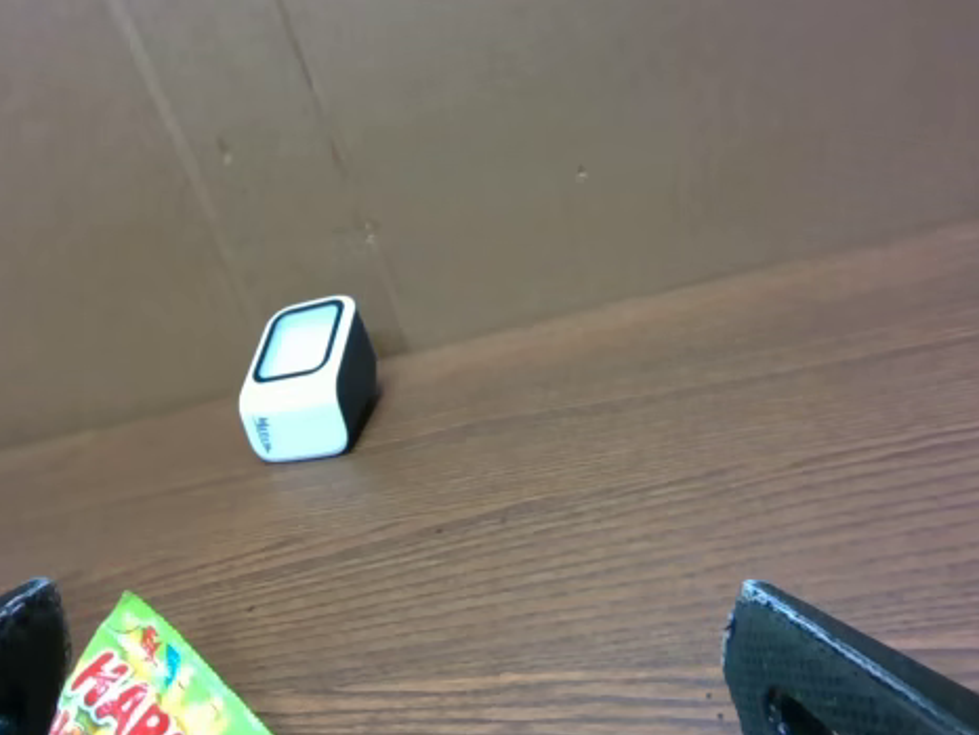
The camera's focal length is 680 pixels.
Turn the photo upside down with a half-turn. Is the white barcode scanner then to the right or left of the pale green packet @ 143,698?
A: right
B: left
B
Suppose we store range-from-camera for the white barcode scanner and the pale green packet @ 143,698. Which gets the maximum of the two ranges, the pale green packet @ 143,698 or the white barcode scanner?
A: the white barcode scanner
B: the pale green packet
A
Numbering them 1 and 2 from the right in this photo, which gets number 1, the white barcode scanner or the pale green packet @ 143,698?
A: the white barcode scanner
B: the pale green packet
A
If a printer prints this photo starting from its top edge, which of the pale green packet @ 143,698 or the white barcode scanner gets printed first?
A: the pale green packet
B: the white barcode scanner
B
If they were exactly equal in size, which would fill more of the frame: the pale green packet @ 143,698 or the white barcode scanner?
A: the white barcode scanner
B: the pale green packet
B
If the items were listed from top to bottom as they appear in the image, would the white barcode scanner come after the pale green packet @ 143,698?
A: no
B: yes
A
